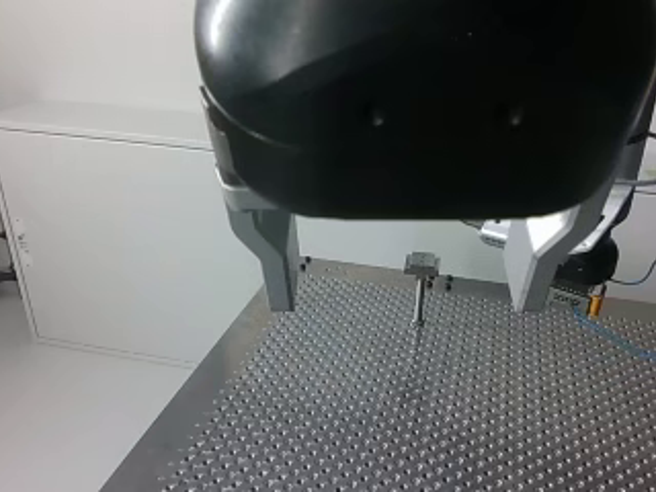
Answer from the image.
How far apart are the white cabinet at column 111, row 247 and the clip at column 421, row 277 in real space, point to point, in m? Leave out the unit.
1.20

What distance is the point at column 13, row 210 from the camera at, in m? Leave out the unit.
1.80

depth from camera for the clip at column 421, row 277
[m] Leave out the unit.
0.80

